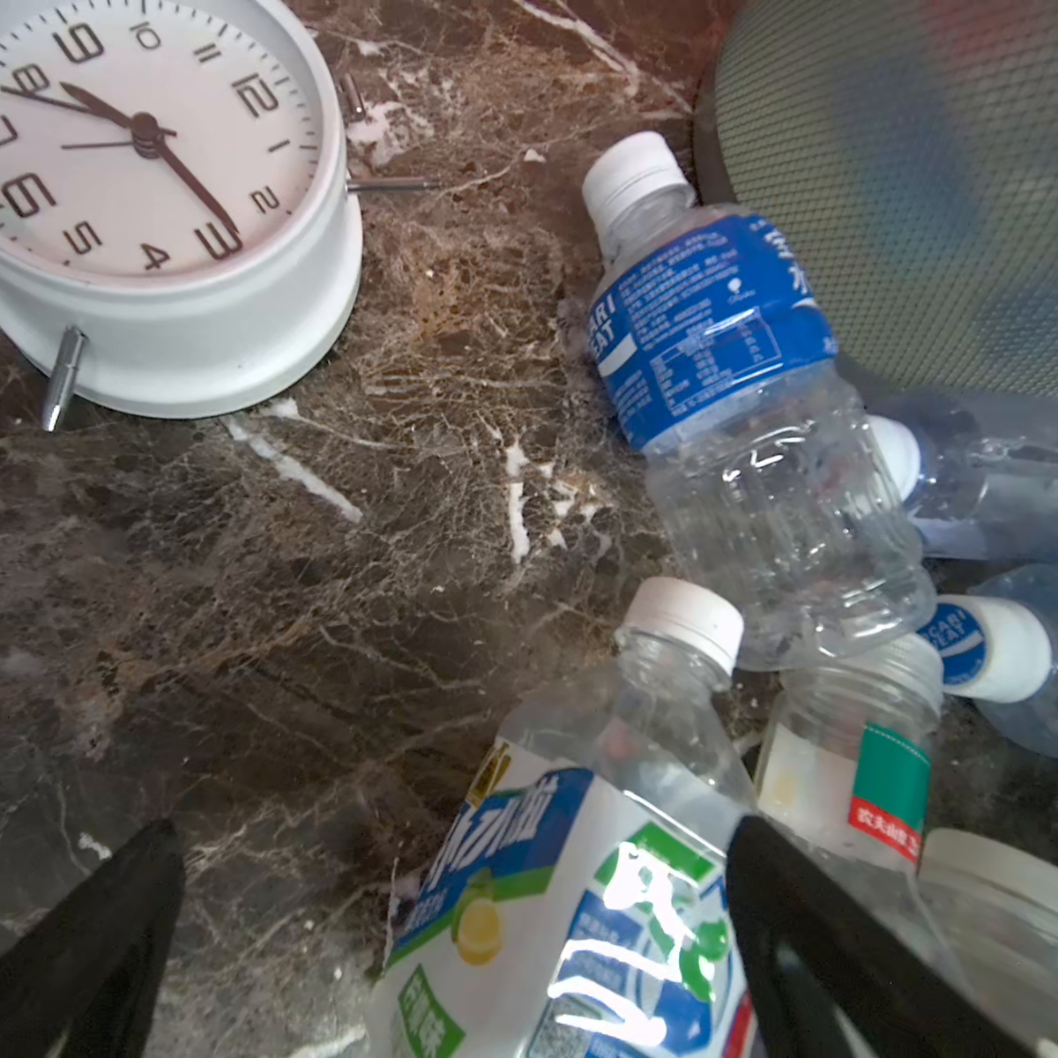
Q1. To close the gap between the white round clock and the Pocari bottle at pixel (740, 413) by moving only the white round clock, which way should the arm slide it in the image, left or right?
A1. right

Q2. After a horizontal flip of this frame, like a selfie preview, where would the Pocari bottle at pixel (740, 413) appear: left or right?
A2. left

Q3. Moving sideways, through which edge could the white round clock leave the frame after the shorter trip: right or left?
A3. left

